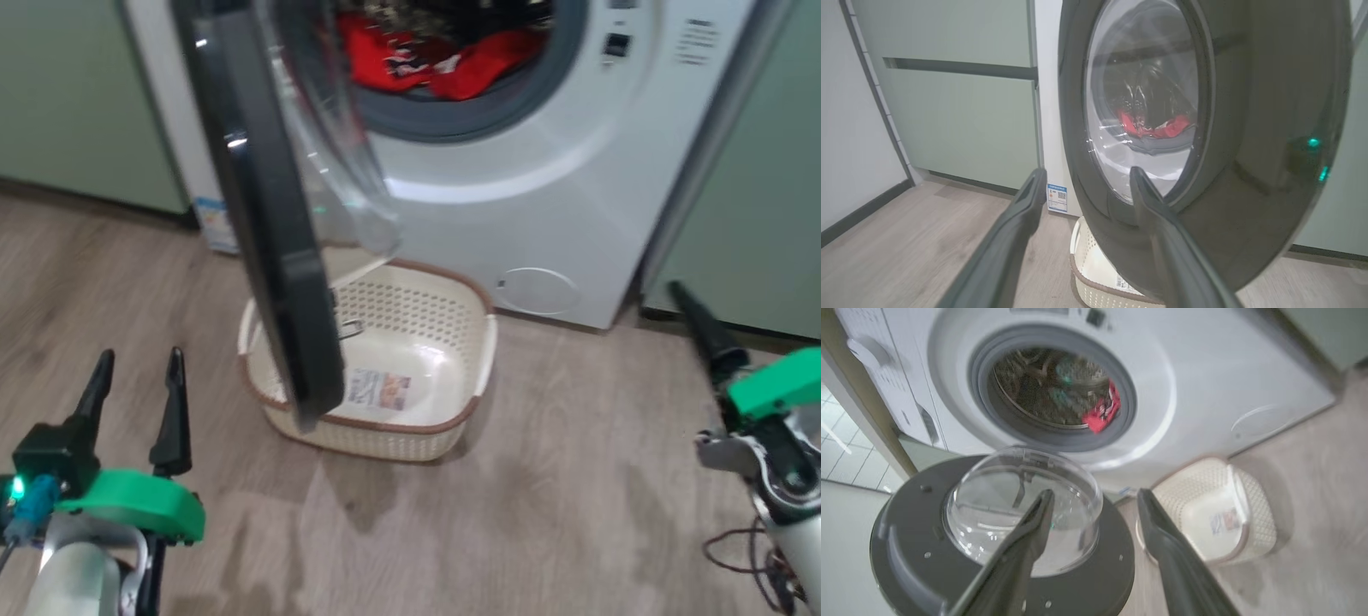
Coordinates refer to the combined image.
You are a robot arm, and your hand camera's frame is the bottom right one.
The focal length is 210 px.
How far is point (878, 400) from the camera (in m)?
0.439
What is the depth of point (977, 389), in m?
0.423
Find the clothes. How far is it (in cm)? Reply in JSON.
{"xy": [1101, 415], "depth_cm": 55.1}
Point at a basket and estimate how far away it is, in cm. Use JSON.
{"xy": [1253, 513], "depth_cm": 40.4}
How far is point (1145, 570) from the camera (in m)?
0.831
